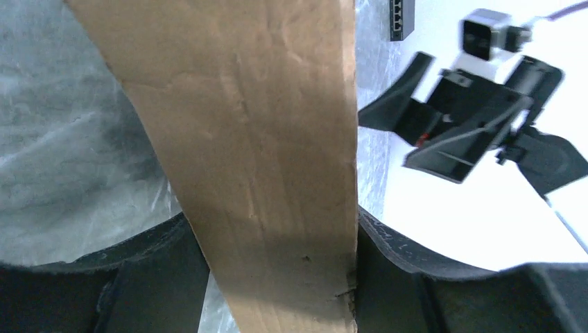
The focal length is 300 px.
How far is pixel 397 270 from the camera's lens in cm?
7.0

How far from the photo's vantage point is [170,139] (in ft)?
0.27

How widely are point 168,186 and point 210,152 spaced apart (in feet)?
0.45

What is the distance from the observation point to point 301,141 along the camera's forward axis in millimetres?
79

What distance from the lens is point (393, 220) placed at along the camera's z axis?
768mm

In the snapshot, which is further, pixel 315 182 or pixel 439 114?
pixel 439 114

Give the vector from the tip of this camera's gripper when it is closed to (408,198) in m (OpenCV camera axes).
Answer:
(0.294, 0.058, 0.594)

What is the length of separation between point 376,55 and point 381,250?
52.0 cm

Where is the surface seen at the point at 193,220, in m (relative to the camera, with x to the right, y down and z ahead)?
(-0.035, 0.018, 0.104)

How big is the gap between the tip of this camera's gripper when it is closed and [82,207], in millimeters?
110

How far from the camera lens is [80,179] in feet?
0.52

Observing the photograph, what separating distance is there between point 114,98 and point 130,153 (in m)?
0.03

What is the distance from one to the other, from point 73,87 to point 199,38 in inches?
4.92

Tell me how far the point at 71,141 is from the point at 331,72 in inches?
5.91

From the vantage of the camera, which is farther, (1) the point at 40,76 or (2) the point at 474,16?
(2) the point at 474,16

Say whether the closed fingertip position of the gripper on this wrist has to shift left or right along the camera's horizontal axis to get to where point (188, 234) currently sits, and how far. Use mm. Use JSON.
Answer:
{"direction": "left", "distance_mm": 30}

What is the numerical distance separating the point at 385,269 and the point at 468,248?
28.76 inches

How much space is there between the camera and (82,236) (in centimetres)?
16.4

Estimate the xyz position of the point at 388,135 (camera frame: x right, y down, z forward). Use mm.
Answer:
(216, -74, 676)

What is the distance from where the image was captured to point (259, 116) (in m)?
0.08

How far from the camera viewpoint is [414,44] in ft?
2.31

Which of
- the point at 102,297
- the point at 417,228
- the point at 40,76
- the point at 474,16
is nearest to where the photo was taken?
the point at 102,297

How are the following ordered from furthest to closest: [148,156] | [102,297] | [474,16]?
[474,16] → [148,156] → [102,297]

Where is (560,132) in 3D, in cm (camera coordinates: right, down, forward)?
(52.4, -7.1, 58.0)

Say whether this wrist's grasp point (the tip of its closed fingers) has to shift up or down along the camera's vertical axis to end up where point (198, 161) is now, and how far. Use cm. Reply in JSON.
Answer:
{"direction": "up", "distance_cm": 1.9}

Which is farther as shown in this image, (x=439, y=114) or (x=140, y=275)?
(x=439, y=114)

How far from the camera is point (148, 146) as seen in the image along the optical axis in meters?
0.19
